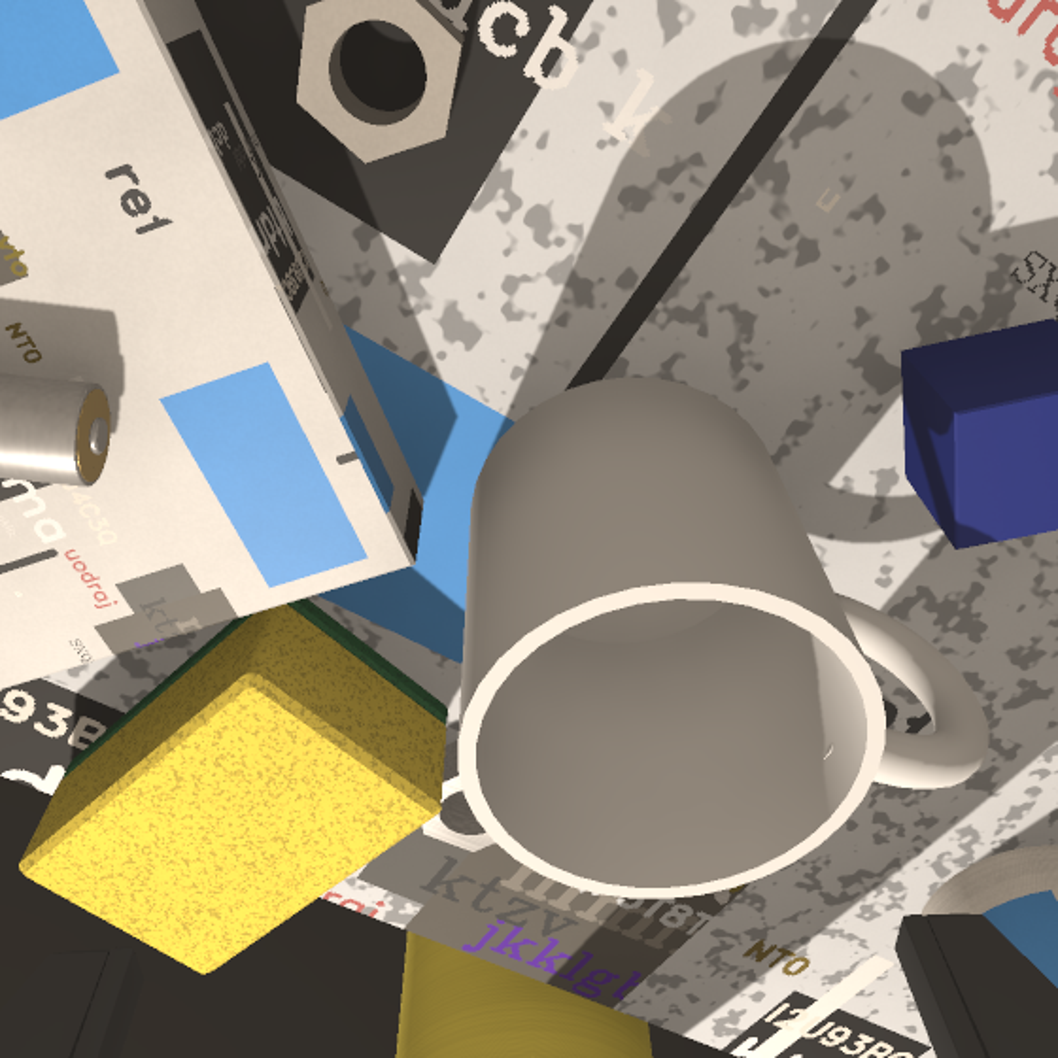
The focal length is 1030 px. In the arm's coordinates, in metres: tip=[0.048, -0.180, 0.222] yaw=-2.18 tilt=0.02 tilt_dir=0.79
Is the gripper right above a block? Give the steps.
Block: at (985, 431)
Where the gripper would land: (512, 404)
Error right in the image ≈ 0.088 m
Error up in the image ≈ 0.007 m (as if seen from straight overhead; perspective puts the point's pixel below the landing spot)
Image right, in the arm's axes = (cos(yaw), sin(yaw)) = (cos(-2.18), sin(-2.18)) = (-0.572, -0.820)
Image up, in the arm's axes = (-sin(yaw), cos(yaw)) = (0.820, -0.572)
Move = error right · image right + error up · image up = 0.088 · (-0.572, -0.820) + 0.007 · (0.820, -0.572) = (-0.045, -0.076) m
Target = tip + move = (0.048, -0.180) + (-0.045, -0.076) = (0.003, -0.256) m
Length of the move = √((-0.045)² + (-0.076)²) = 0.088 m
Lined up (within 0.02 m)? 0.088 ≥ 0.02, so no
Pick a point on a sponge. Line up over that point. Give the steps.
Sponge: at (244, 786)
Where the gripper would land: (512, 404)
Error right in the image ≈ -0.061 m
Error up in the image ≈ -0.075 m
Image right, in the arm's axes = (cos(yaw), sin(yaw)) = (cos(-2.18), sin(-2.18)) = (-0.572, -0.820)
Image up, in the arm's axes = (-sin(yaw), cos(yaw)) = (0.820, -0.572)
Move = error right · image right + error up · image up = -0.061 · (-0.572, -0.820) + (-0.075) · (0.820, -0.572) = (-0.027, 0.093) m
Target = tip + move = (0.048, -0.180) + (-0.027, 0.093) = (0.021, -0.087) m
Length of the move = √((-0.027)² + 0.093²) = 0.097 m
Lined up already (within 0.02 m)? 0.097 ≥ 0.02, so no
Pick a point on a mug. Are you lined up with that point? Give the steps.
Mug: at (675, 688)
Where the gripper would land: (512, 404)
Error right in the image ≈ 0.035 m
Error up in the image ≈ -0.061 m
Image right, in the arm's axes = (cos(yaw), sin(yaw)) = (cos(-2.18), sin(-2.18)) = (-0.572, -0.820)
Image up, in the arm's axes = (-sin(yaw), cos(yaw)) = (0.820, -0.572)
Move = error right · image right + error up · image up = 0.035 · (-0.572, -0.820) + (-0.061) · (0.820, -0.572) = (-0.070, 0.006) m
Target = tip + move = (0.048, -0.180) + (-0.070, 0.006) = (-0.022, -0.174) m
Length of the move = √((-0.070)² + 0.006²) = 0.070 m
Lined up (within 0.02 m)? 0.070 ≥ 0.02, so no
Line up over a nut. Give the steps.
Nut: at (346, 106)
Where the gripper would land: (512, 404)
Error right in the image ≈ -0.027 m
Error up in the image ≈ 0.062 m
Image right, in the arm's axes = (cos(yaw), sin(yaw)) = (cos(-2.18), sin(-2.18)) = (-0.572, -0.820)
Image up, in the arm's axes = (-sin(yaw), cos(yaw)) = (0.820, -0.572)
Move = error right · image right + error up · image up = -0.027 · (-0.572, -0.820) + 0.062 · (0.820, -0.572) = (0.066, -0.013) m
Target = tip + move = (0.048, -0.180) + (0.066, -0.013) = (0.114, -0.193) m
Length of the move = √(0.066² + (-0.013)²) = 0.067 m
Lined up already (within 0.02 m)? 0.067 ≥ 0.02, so no
